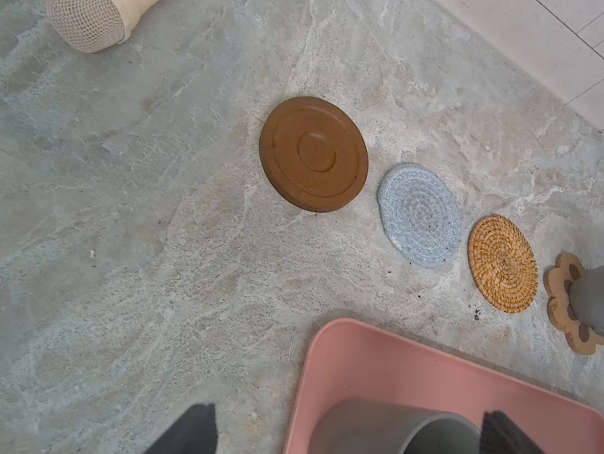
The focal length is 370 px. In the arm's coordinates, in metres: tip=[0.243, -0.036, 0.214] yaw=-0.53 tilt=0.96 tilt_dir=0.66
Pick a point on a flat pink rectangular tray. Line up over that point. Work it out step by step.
Flat pink rectangular tray: at (410, 373)
Where the gripper would land: (215, 387)
Offset right in the picture ≈ 0.167 m
Offset up in the picture ≈ 0.006 m
Picture right, in the arm's axes = (cos(yaw), sin(yaw)) = (cos(-0.53), sin(-0.53)) = (0.863, -0.506)
Picture up, in the arm's axes = (-sin(yaw), cos(yaw)) = (0.506, 0.863)
Move = offset right * picture right + offset up * picture up = 0.167 * (0.863, -0.506) + 0.006 * (0.506, 0.863) = (0.147, -0.079) m
Goal = tip + move = (0.243, -0.036) + (0.147, -0.079) = (0.390, -0.115) m
Length of the move = sqrt(0.147^2 + (-0.079)^2) = 0.167 m
Lined up already (within 0.02 m)? 0.167 >= 0.02, so no
